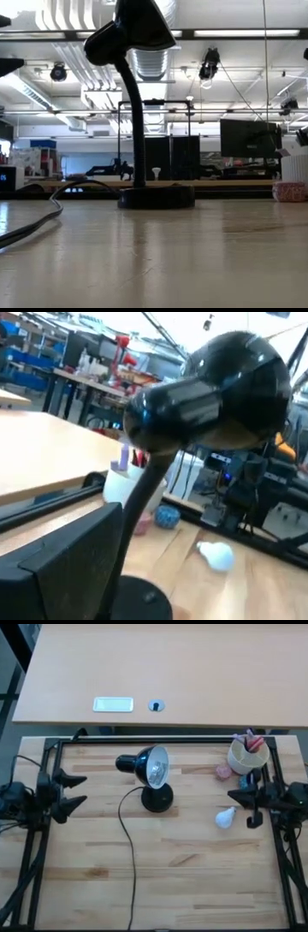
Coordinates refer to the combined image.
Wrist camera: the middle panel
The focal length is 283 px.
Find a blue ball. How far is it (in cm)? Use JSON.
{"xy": [166, 515], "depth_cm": 72.1}
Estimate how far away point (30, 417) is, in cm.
146.4
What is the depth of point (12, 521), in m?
0.503
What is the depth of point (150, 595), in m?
0.408
